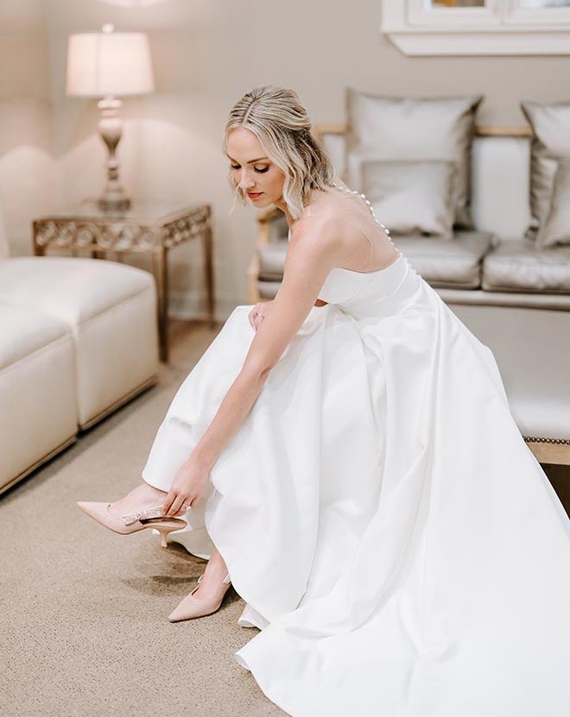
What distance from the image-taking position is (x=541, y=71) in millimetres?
4035

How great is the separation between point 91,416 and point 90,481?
0.37 m

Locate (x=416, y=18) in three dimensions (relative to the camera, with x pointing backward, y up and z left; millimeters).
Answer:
(-4078, 1476, -571)

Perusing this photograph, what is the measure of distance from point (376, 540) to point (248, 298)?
2.65m

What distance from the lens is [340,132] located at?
420 centimetres

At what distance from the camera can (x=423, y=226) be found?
381cm

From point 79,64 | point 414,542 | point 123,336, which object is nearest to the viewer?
point 414,542

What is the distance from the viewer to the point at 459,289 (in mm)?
3668

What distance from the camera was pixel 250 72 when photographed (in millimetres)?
4336

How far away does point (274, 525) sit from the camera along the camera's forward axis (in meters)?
2.00

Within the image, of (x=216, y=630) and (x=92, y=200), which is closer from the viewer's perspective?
(x=216, y=630)

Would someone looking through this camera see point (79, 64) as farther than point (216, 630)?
Yes

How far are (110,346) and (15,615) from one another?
4.15ft

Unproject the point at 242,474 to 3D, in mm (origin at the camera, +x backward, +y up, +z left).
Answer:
(-2047, -254, 93)

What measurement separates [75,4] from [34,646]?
338cm

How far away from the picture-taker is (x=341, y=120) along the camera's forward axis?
14.1 ft

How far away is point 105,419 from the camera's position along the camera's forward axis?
334cm

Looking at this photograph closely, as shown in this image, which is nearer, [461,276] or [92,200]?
[461,276]

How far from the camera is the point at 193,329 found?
445cm

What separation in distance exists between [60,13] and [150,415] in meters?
2.25

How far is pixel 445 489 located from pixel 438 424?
5.6 inches

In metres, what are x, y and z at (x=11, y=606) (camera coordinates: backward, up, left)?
(-2.20, -0.58, 0.64)

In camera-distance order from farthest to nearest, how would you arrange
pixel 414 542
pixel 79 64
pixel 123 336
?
pixel 79 64
pixel 123 336
pixel 414 542
